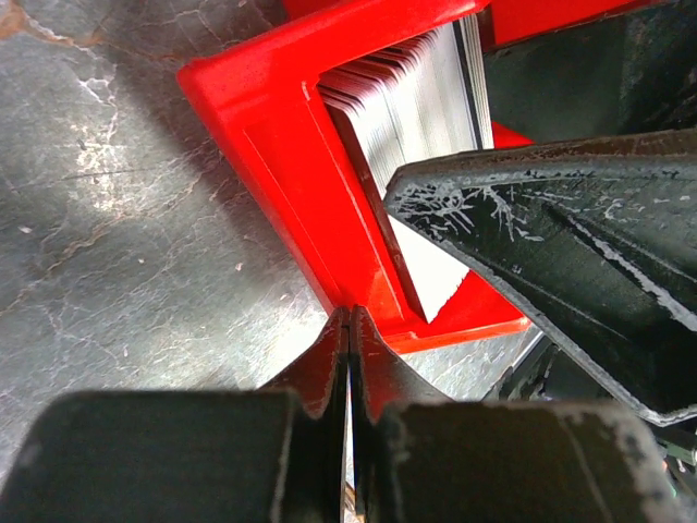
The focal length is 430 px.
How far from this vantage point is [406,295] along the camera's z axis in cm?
14.3

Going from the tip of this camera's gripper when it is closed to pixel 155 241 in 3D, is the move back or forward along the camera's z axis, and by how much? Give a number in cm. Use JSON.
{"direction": "back", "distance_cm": 2.2}

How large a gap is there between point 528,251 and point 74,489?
0.09 metres

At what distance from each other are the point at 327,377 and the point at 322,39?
7.0 cm

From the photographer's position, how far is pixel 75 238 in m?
0.11

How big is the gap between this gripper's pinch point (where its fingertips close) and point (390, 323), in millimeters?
15

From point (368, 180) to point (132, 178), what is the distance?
6.6 cm

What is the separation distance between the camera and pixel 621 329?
0.324 feet

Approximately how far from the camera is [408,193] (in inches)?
3.72

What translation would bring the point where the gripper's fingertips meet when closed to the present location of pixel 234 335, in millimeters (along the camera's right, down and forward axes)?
(-43, 7, 9)

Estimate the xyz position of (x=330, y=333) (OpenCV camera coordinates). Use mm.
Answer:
(-7, 19, 117)

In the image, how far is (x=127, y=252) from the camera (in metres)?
0.12

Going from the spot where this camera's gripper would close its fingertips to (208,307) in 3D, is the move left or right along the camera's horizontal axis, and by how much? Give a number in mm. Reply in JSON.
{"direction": "left", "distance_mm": 48}

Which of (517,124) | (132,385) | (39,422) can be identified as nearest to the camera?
(39,422)

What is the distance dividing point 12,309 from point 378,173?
0.10 m

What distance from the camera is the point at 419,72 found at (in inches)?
4.33

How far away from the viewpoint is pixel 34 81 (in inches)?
3.82

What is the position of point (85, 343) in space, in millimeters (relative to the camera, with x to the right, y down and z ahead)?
(-77, 23, 120)

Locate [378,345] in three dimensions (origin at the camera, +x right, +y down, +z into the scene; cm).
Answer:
(0.6, 2.1, 10.7)

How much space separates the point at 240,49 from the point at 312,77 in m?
0.02

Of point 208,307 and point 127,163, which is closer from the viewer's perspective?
point 127,163

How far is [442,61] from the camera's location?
115 millimetres

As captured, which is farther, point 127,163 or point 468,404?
point 127,163

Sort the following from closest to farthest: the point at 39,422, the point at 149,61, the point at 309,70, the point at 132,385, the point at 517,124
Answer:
the point at 39,422 → the point at 309,70 → the point at 149,61 → the point at 132,385 → the point at 517,124

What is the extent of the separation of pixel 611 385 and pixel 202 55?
137 mm

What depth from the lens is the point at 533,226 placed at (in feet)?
0.29

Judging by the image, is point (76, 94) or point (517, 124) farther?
point (517, 124)
